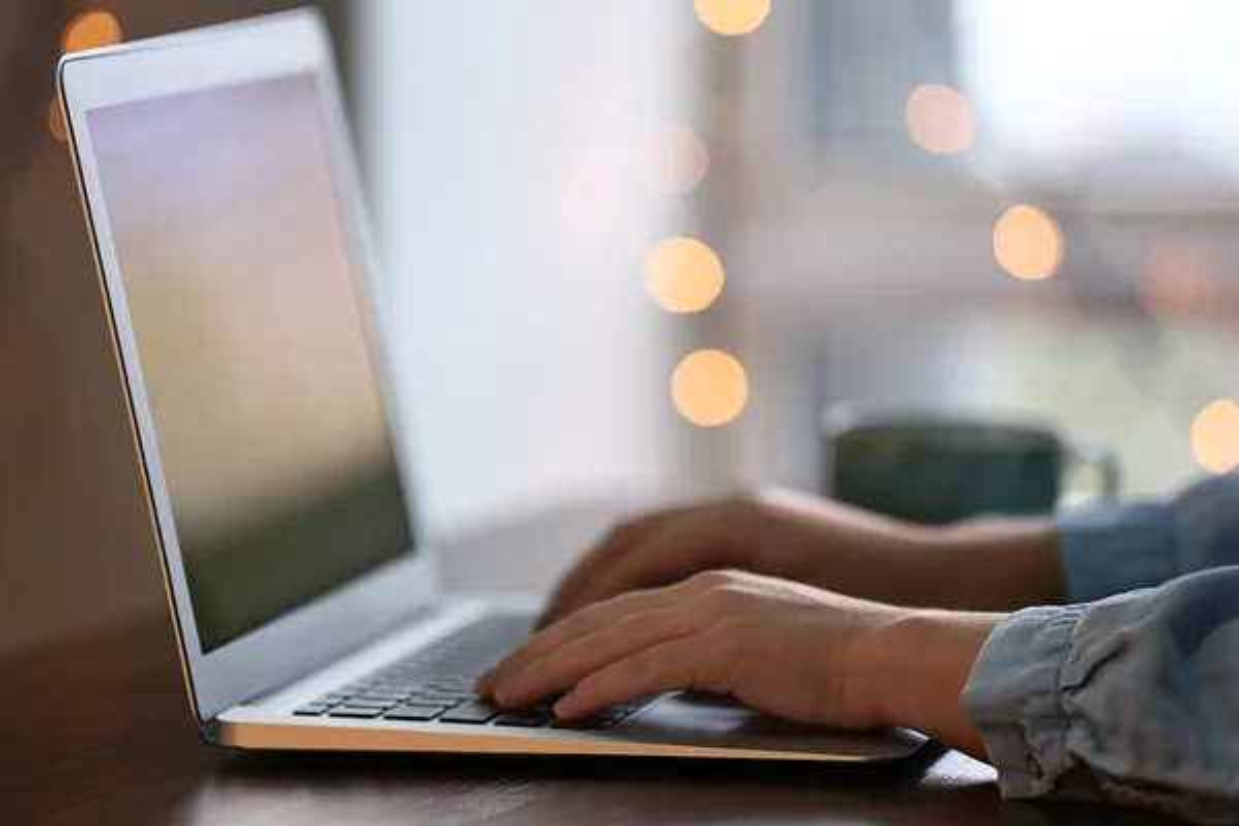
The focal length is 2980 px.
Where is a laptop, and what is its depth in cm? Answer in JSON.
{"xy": [306, 426], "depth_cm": 104.5}
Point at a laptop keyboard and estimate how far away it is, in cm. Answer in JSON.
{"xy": [451, 686], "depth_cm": 95.3}
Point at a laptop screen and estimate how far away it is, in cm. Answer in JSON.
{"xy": [248, 347], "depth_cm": 100.7}
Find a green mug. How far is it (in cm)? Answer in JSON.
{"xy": [952, 465], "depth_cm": 117.4}
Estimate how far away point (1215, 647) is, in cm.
85.2
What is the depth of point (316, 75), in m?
1.110
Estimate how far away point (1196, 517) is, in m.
1.052
